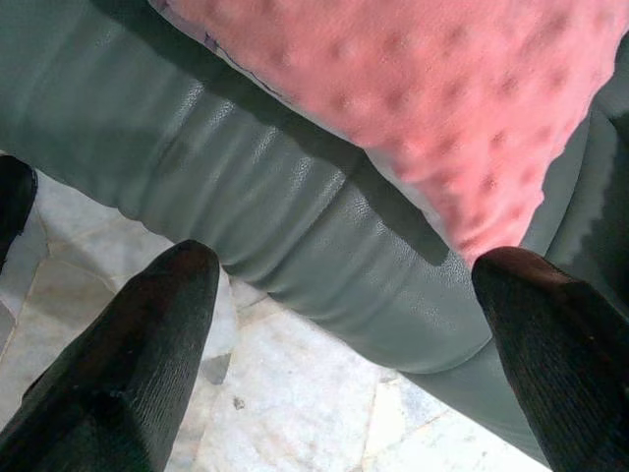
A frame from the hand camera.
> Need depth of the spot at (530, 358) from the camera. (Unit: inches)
3.1 inches
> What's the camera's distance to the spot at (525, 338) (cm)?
8.0 centimetres
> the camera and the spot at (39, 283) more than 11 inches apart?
yep
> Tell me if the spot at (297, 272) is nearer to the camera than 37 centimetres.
yep
